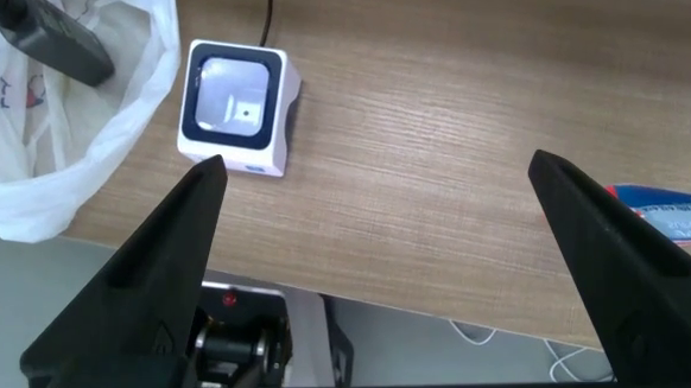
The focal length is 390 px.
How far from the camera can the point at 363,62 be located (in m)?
0.417

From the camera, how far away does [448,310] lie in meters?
0.391

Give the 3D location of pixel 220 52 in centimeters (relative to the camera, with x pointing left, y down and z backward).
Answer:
(11.5, -13.0, -35.3)

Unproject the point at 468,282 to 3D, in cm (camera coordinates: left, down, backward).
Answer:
(-12.3, 8.9, -39.2)

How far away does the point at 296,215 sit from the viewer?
404mm

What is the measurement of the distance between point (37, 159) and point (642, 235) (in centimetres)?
51.8

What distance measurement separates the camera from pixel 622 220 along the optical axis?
0.086m

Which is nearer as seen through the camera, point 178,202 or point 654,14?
point 178,202

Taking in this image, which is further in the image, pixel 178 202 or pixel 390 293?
pixel 390 293

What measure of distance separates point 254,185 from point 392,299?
0.184 m

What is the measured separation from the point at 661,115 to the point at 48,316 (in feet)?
4.938

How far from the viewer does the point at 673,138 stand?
39.5cm

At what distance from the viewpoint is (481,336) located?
111.5cm

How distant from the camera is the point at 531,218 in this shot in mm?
393

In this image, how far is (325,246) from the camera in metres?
0.400

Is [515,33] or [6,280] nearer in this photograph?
[515,33]

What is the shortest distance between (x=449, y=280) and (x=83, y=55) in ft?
1.407

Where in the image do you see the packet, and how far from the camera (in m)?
(673, 211), 0.248 m

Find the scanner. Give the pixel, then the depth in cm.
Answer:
(234,105), 35.5 cm
